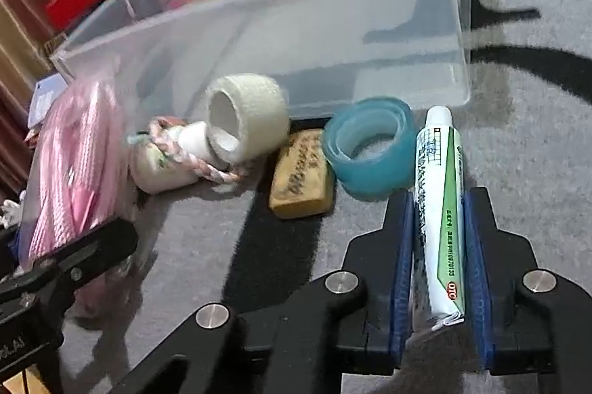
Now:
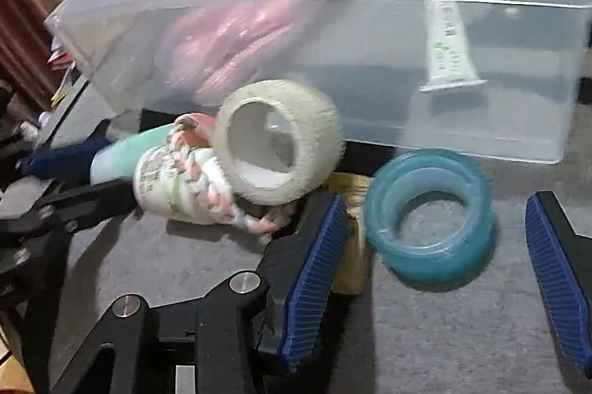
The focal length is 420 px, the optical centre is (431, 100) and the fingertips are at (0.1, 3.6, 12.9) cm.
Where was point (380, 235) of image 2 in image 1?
[336, 158]
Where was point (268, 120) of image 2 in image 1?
[232, 105]
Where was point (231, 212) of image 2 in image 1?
[209, 170]
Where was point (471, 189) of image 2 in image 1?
[397, 118]
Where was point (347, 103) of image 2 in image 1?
[292, 87]
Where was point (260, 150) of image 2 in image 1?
[230, 126]
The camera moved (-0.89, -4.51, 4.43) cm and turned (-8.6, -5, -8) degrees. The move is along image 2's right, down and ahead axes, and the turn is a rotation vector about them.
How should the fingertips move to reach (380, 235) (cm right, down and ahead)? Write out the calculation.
In image 1: (336, 158)
Lens distortion: small
With the camera's turn undone = (336, 158) rotated by (8.6, 5, 8) degrees = (372, 83)
Disparity in y = 83 − 235 = -152 px
Pixels from centre = 83 − 100 = -17 px
Depth = (focal length × move down − pixels from centre × move ahead) ÷ disparity = (420 × (-4.51) − (-17) × 4.43) ÷ (-152) = (-1894.2 − (-75.31)) ÷ (-152) = -1818.89 ÷ (-152) = 12.0 cm
Right of the camera ≈ -1.5 cm
Down from the camera ≈ 4.0 cm
Offset = (right, down, depth) − fingertips = (-1.5, 4.0, 12.0) − (0.1, 3.6, 12.9) = (-1.6, 0.4, -0.9) cm
If I closed now, would that point be between the fingertips? yes
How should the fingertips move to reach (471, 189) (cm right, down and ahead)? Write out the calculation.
In image 1: (397, 118)
Lens distortion: small
With the camera's turn undone = (397, 118) rotated by (8.6, 5, 8) degrees = (436, 53)
Disparity in y = 53 − 189 = -136 px
Pixels from centre = 53 − 100 = -47 px
Depth = (focal length × move down − pixels from centre × move ahead) ÷ disparity = (420 × (-4.51) − (-47) × 4.43) ÷ (-136) = (-1894.2 − (-208.21)) ÷ (-136) = -1685.99 ÷ (-136) = 12.4 cm
Right of the camera = (x − centre x) × depth ÷ focal length = (471 − 431) × 12.4 ÷ 420 = 1.2 cm
Down from the camera = (y − centre y) × depth ÷ focal length = (189 − 100) × 12.4 ÷ 420 = 2.6 cm
Offset = (right, down, depth) − fingertips = (1.2, 2.6, 12.4) − (0.1, 3.6, 12.9) = (1.1, -1.0, -0.5) cm
If I closed now, would that point be between the fingertips? maybe
